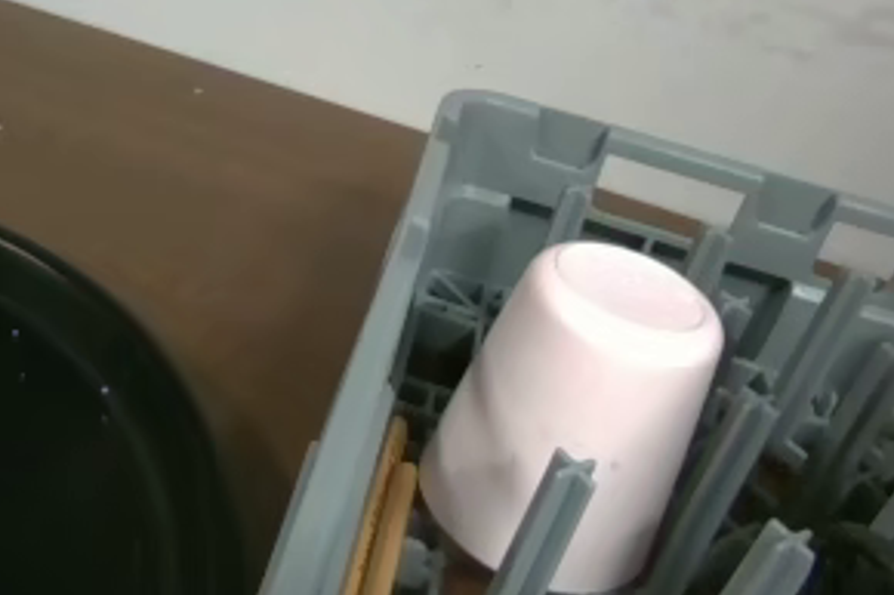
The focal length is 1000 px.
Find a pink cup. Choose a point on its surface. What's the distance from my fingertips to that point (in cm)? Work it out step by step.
Where the fingertips would meet: pixel (303, 572), depth ≈ 9.5 cm
Pink cup: pixel (584, 380), depth ≈ 26.9 cm
Forward = object depth - fingertip depth = 26.9 - 9.5 = 17.4 cm
Right of the fingertips ≈ 7.5 cm
Down from the fingertips ≈ 1.3 cm
Total distance = √(forward² + right² + down²) = √(17.4² + 7.5² + 1.3²) = 19.0 cm
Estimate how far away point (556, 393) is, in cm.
27.2
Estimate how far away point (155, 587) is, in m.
0.292
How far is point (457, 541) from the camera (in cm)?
29.7
